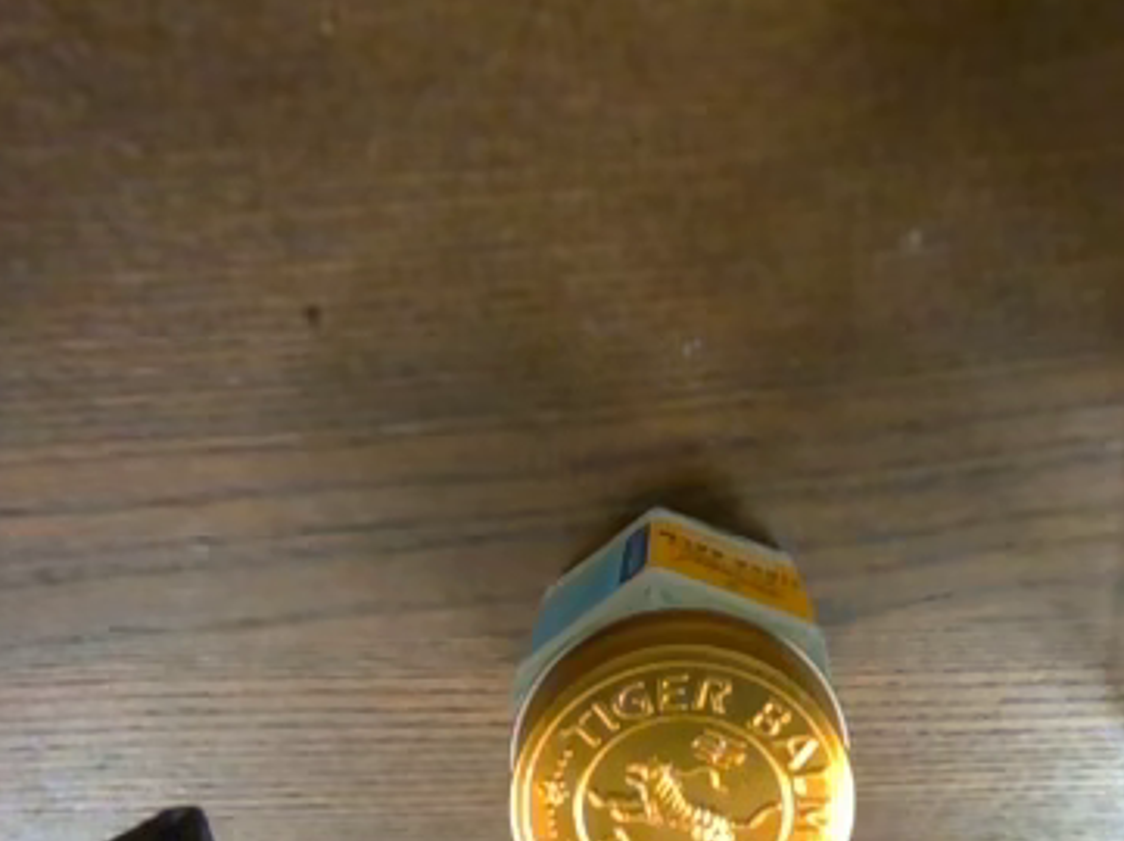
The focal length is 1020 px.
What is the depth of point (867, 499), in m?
0.156
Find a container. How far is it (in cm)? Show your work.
Position in the image: (683, 767)
Opposite edges: (515, 733), (845, 733)
Apparent span = 845 − 515 = 330 px
Physical span ≈ 3.6 cm
Depth = focal length × physical span ÷ apparent span = 1020 × 3.6 ÷ 330 = 11.1 cm
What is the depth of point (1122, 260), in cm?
14.8
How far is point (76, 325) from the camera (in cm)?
14.7
